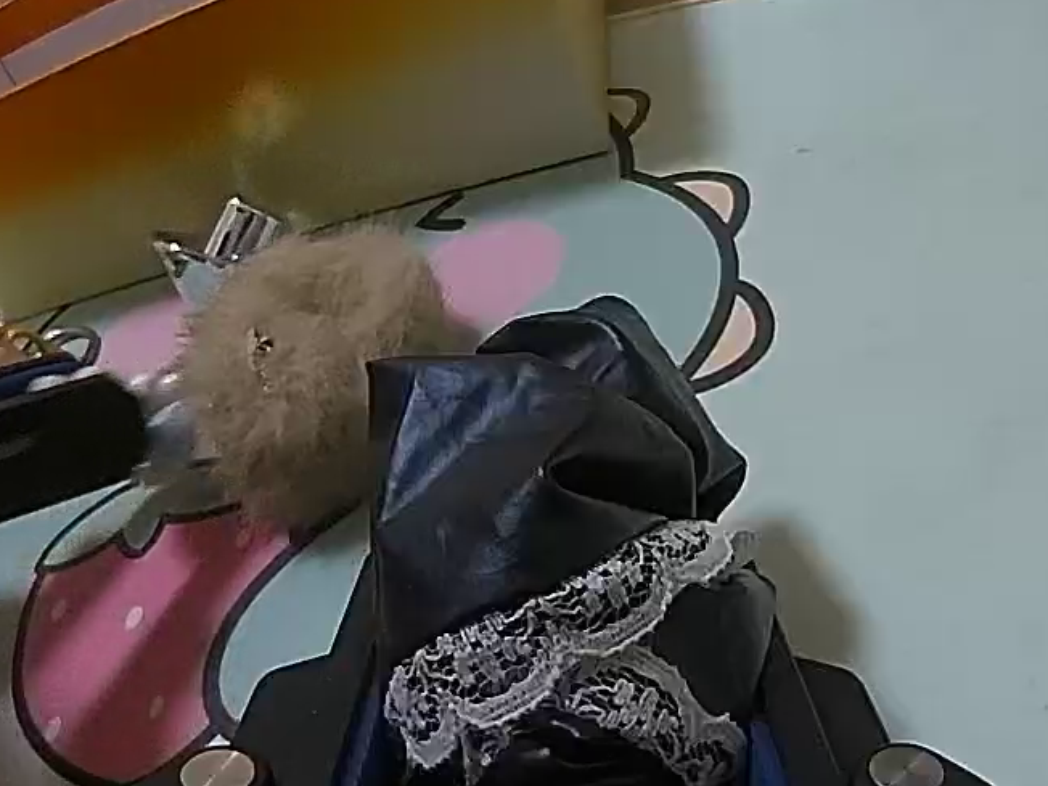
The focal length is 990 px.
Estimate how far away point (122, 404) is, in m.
0.15
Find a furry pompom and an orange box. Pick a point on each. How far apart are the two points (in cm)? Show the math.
Furry pompom: pixel (293, 327), depth ≈ 16.2 cm
Orange box: pixel (373, 29), depth ≈ 20.2 cm
Offset in the image plane ≈ 6.4 cm
Depth offset = 20.2 - 16.2 = 4.0 cm
Distance = sqrt(offset in the image plane^2 + depth offset^2) = sqrt(6.4^2 + 4.0^2) = 7.5 cm
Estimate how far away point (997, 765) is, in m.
0.10
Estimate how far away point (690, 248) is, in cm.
19.2
